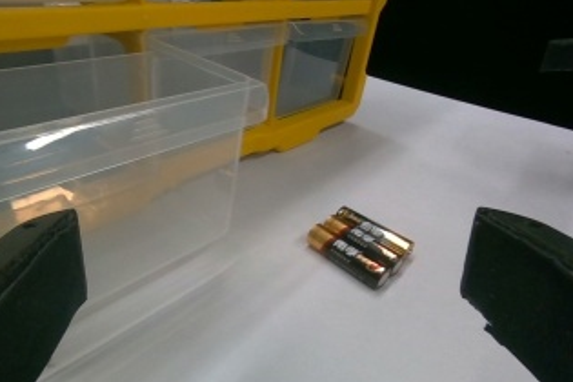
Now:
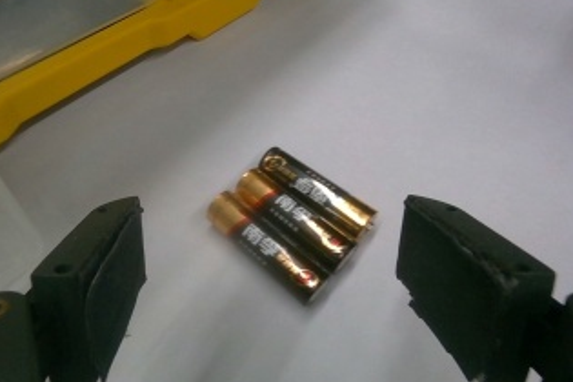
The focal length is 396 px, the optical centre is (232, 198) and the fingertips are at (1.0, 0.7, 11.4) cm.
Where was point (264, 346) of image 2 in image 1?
[351, 307]
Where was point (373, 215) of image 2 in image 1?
[411, 244]
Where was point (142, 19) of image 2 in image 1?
[253, 133]
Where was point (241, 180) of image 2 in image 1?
[326, 220]
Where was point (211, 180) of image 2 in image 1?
[303, 224]
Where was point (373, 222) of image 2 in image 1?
[412, 249]
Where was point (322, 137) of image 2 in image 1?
[370, 209]
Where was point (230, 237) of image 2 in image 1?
[322, 250]
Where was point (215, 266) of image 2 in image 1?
[312, 266]
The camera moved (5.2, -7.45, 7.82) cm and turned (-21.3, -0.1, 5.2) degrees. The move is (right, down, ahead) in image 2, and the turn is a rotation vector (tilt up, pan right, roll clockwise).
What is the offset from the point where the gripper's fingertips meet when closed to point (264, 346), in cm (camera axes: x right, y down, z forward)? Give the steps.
In image 1: (351, 307)
Lens distortion: small
Corrected for the turn = (351, 307) rotated by (21.3, 0.1, -5.2) degrees = (351, 146)
Disparity in y = 146 − 346 = -200 px
Pixels from centre = 146 − 198 = -52 px
Depth = (focal length × move down − pixels from centre × move ahead) ÷ disparity = (396 × (-7.45) − (-52) × 7.82) ÷ (-200) = (-2950.2 − (-406.64)) ÷ (-200) = -2543.56 ÷ (-200) = 12.7 cm
Right of the camera = (x − centre x) × depth ÷ focal length = (264 − 232) × 12.7 ÷ 396 = 1.0 cm
Down from the camera = (y − centre y) × depth ÷ focal length = (346 − 198) × 12.7 ÷ 396 = 4.7 cm
Offset = (right, down, depth) − fingertips = (1.0, 4.7, 12.7) − (1.0, 0.7, 11.4) = (0.0, 4.0, 1.3) cm
Between the fingers? no
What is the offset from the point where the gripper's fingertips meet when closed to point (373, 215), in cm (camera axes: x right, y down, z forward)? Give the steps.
In image 1: (411, 244)
Lens distortion: small
Corrected for the turn = (411, 244) rotated by (21.3, 0.1, -5.2) degrees = (415, 77)
Disparity in y = 77 − 215 = -138 px
Pixels from centre = 77 − 198 = -121 px
Depth = (focal length × move down − pixels from centre × move ahead) ÷ disparity = (396 × (-7.45) − (-121) × 7.82) ÷ (-138) = (-2950.2 − (-946.22)) ÷ (-138) = -2003.98 ÷ (-138) = 14.5 cm
Right of the camera = (x − centre x) × depth ÷ focal length = (373 − 232) × 14.5 ÷ 396 = 5.2 cm
Down from the camera = (y − centre y) × depth ÷ focal length = (215 − 198) × 14.5 ÷ 396 = 0.6 cm
Offset = (right, down, depth) − fingertips = (5.2, 0.6, 14.5) − (1.0, 0.7, 11.4) = (4.2, -0.1, 3.1) cm
Between the fingers? no
